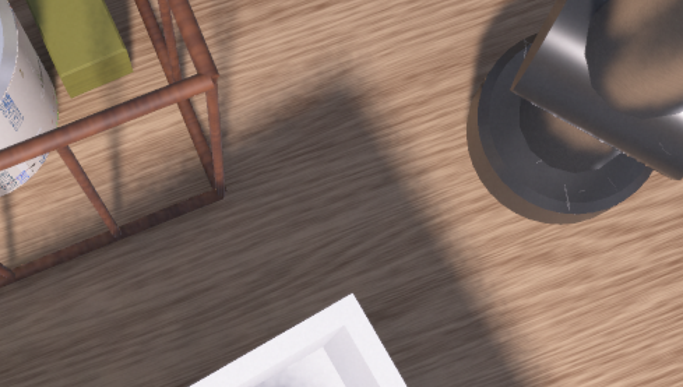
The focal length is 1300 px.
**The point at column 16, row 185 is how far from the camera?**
0.537 metres

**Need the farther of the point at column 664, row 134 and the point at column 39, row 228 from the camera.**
the point at column 39, row 228

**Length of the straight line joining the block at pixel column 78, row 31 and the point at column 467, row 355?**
0.209 metres

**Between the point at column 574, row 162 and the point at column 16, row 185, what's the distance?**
0.228 metres

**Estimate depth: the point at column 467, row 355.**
0.549 metres

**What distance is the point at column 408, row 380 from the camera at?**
0.545 metres

